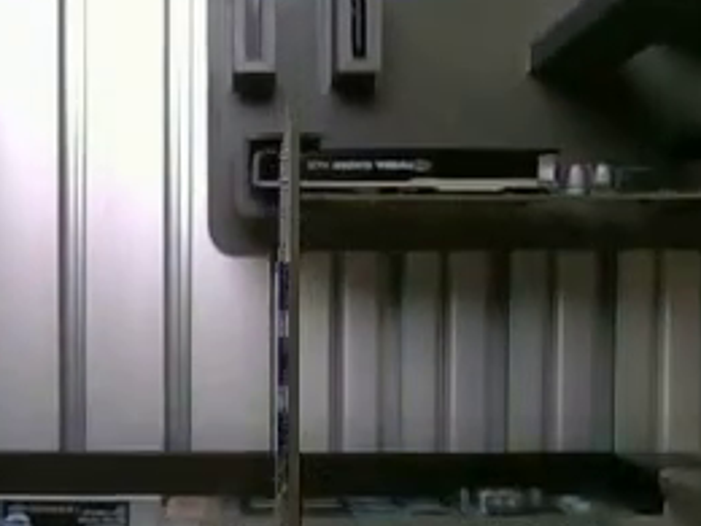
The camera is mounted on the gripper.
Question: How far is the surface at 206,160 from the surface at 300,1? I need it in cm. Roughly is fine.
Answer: Around 7 cm.

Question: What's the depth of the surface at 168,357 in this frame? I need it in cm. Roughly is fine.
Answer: 39 cm or so.

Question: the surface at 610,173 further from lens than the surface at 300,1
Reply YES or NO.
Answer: NO.

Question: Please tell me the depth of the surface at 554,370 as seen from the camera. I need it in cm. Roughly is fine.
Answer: Depth: 41 cm.

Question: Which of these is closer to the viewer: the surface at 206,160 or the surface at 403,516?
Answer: Pretty sure it's the surface at 403,516.

